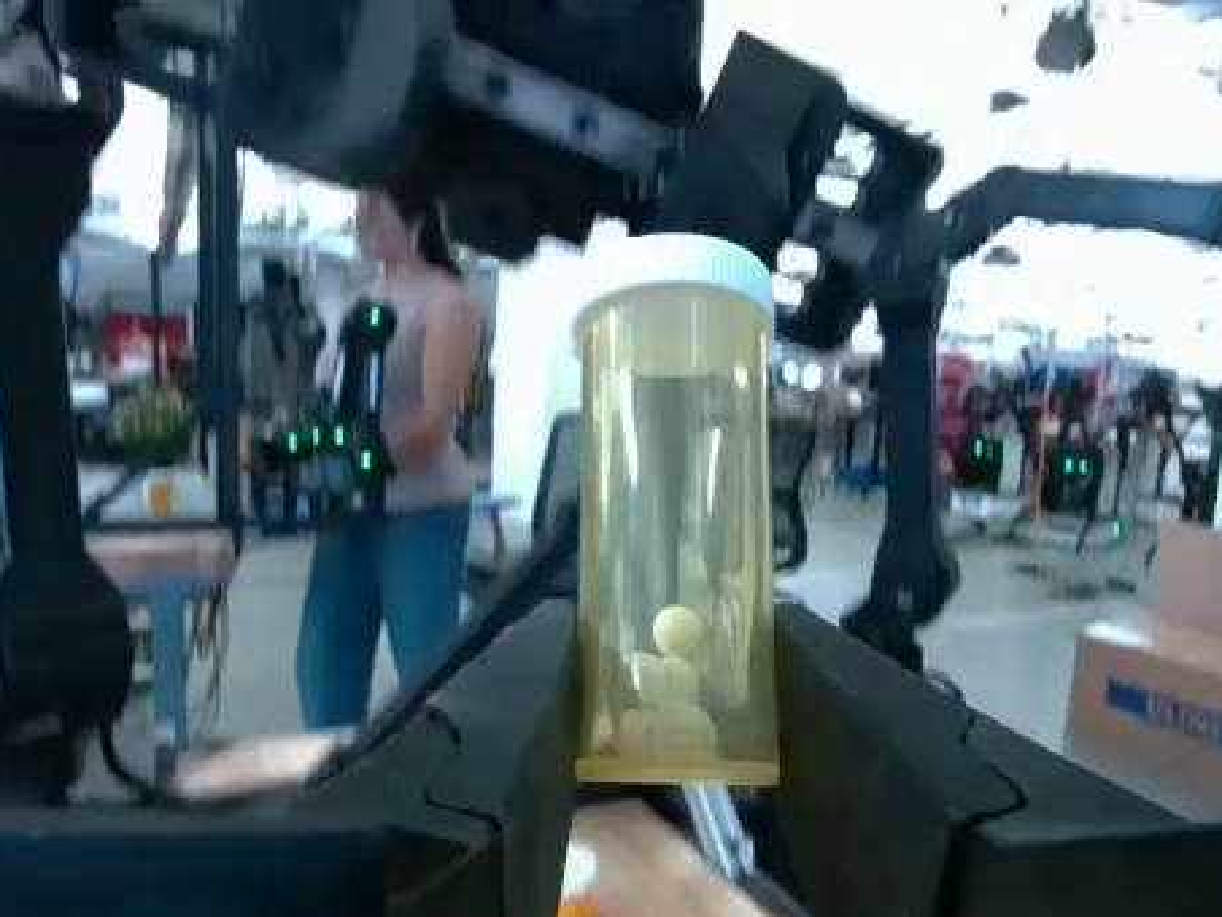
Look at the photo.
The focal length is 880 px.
How wide should I open the fingers to get around the pale yellow medicine bottle? Measure in cm. 2.3 cm
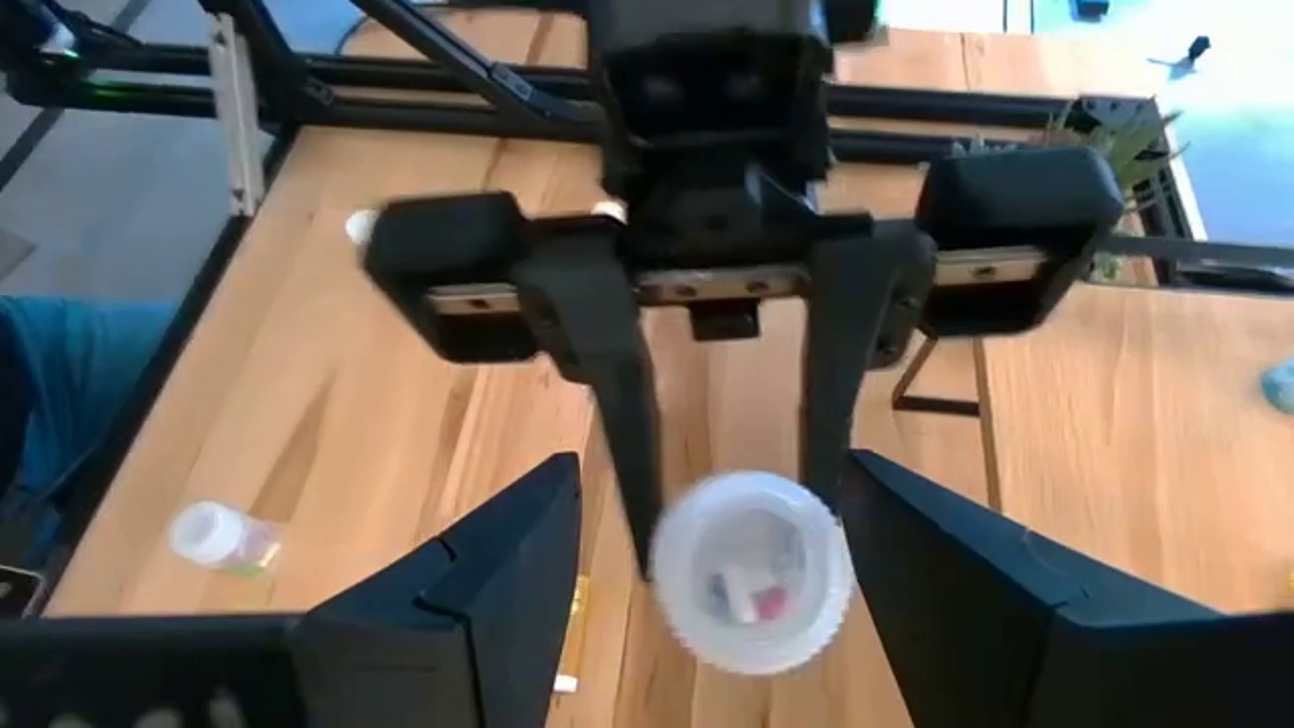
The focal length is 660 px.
How wide should I open the fingers to get around the white cap seen at <209, 526>? Measure in cm. 3.6 cm
